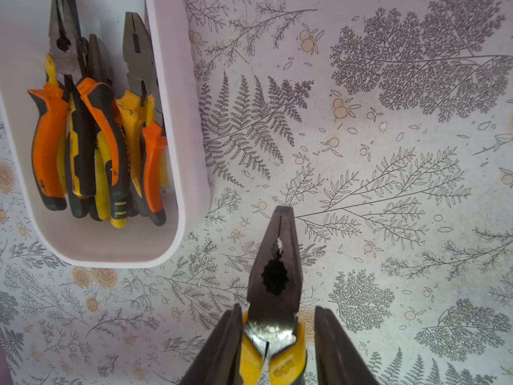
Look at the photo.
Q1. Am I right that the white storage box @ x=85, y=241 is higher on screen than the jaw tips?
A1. yes

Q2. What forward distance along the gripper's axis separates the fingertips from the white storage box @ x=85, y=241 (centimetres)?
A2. approximately 11.5cm

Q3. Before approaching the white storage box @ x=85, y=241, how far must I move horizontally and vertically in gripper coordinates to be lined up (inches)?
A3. 7.4in left, 1.9in down

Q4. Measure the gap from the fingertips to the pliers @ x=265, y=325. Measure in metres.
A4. approximately 0.006m

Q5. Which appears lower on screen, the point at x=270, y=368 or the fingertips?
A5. the point at x=270, y=368

